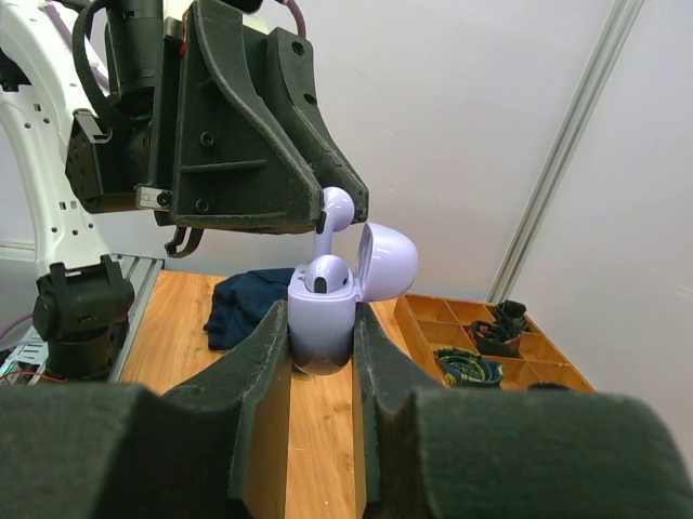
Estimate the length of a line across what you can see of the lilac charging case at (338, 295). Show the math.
Actual span ≈ 4.7 cm
Opposite edges: (291, 351), (393, 230)
Span in pixels = √((393 - 291)² + (351 - 230)²) = 158 px
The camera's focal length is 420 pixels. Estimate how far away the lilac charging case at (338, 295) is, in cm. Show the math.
Distance from the camera = focal length · actual span / span in pixels = 420 · 4.7 / 158 = 12.5 cm
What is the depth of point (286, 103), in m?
0.191
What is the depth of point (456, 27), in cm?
71.4
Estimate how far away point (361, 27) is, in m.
0.685
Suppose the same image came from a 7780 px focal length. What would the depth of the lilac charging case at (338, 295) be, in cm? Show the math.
Distance from the camera = focal length · actual span / span in pixels = 7780 · 4.7 / 158 = 231.4 cm
